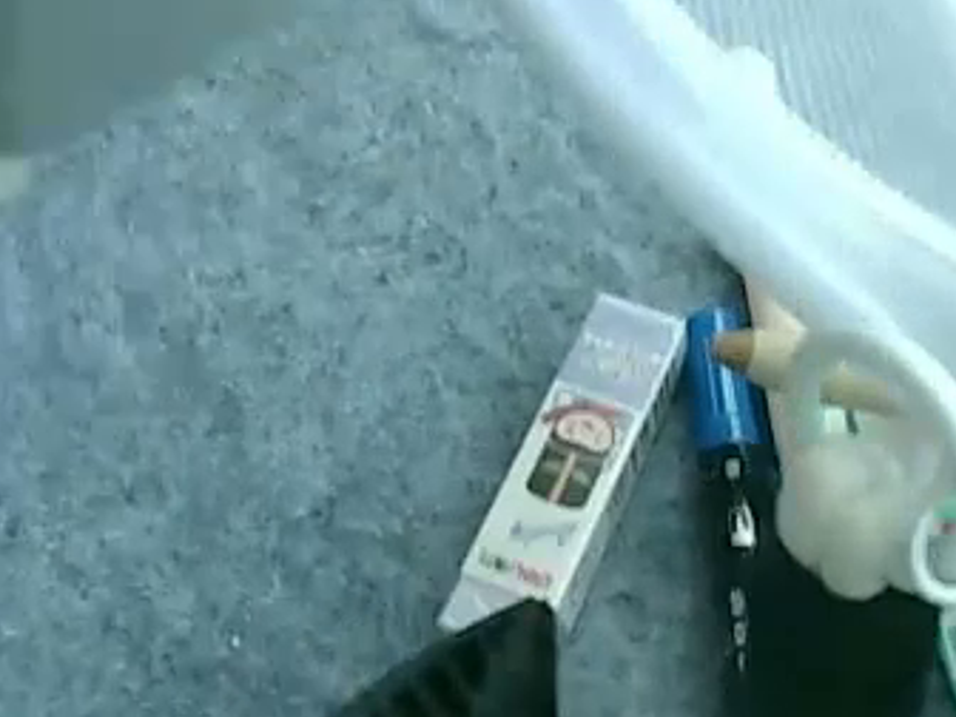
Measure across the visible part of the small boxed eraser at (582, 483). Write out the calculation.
True size ≈ 1.8 cm
Edge pixels: (516, 453), (625, 502)
Size in the image = √((625 - 516)² + (502 - 453)²) = 120 px
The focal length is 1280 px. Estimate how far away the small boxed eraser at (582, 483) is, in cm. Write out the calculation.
Distance = focal length × true size / size in the image = 1280 × 1.8 / 120 = 19.2 cm
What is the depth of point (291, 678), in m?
0.197
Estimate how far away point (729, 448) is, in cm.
20.2
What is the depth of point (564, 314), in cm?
22.2
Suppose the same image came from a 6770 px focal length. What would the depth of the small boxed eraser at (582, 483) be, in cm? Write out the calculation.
Distance = focal length × true size / size in the image = 6770 × 1.8 / 120 = 101.5 cm
